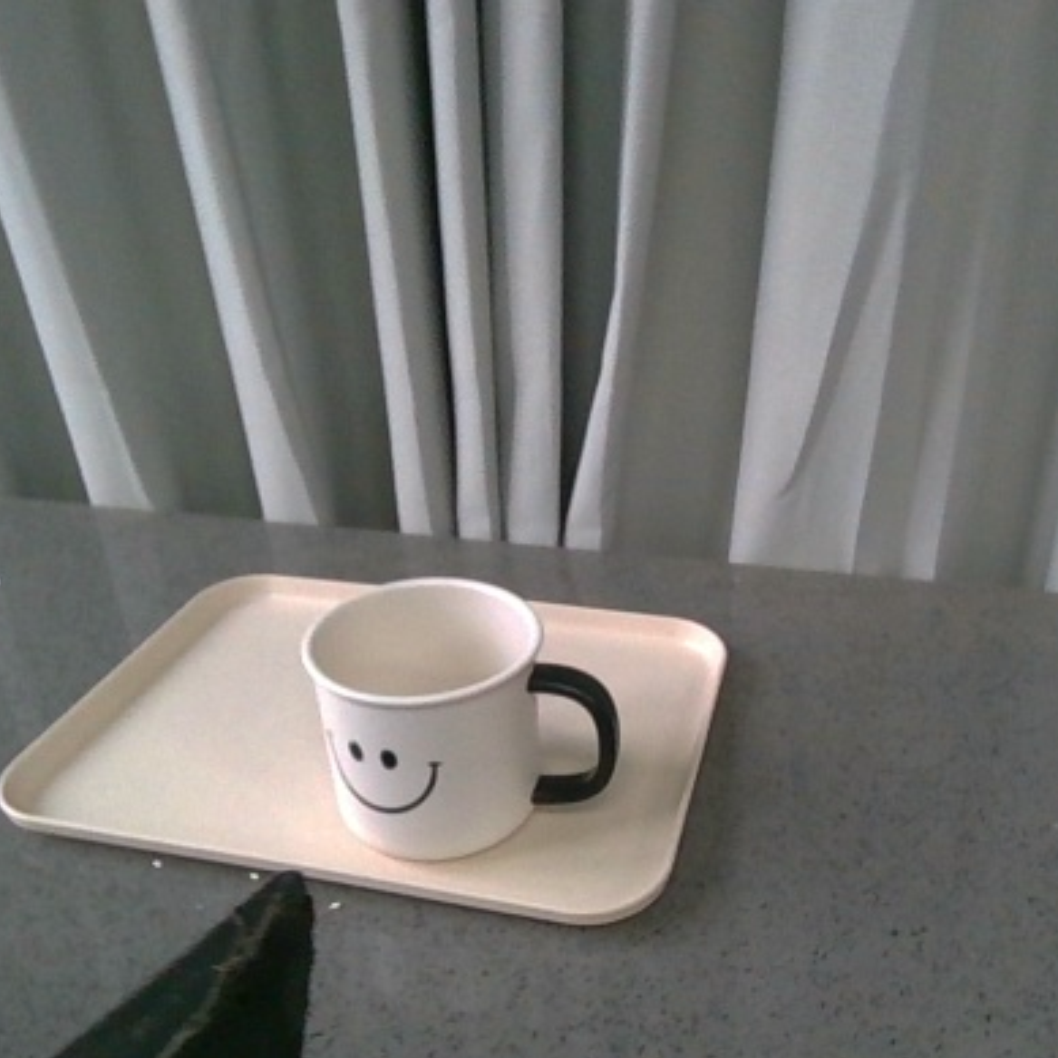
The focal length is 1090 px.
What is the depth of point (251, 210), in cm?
61.6
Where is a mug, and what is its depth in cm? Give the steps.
Pixel: (425, 719)
Edges: (327, 743), (595, 680)
Span in pixels = √((595 − 327)² + (743 − 680)²) = 275 px
Actual span ≈ 10.5 cm
Depth = focal length × actual span / span in pixels = 1090 × 10.5 / 275 = 41.6 cm
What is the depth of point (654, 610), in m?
0.626
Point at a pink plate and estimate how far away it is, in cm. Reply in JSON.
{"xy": [161, 749], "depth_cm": 51.3}
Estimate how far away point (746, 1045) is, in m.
0.370
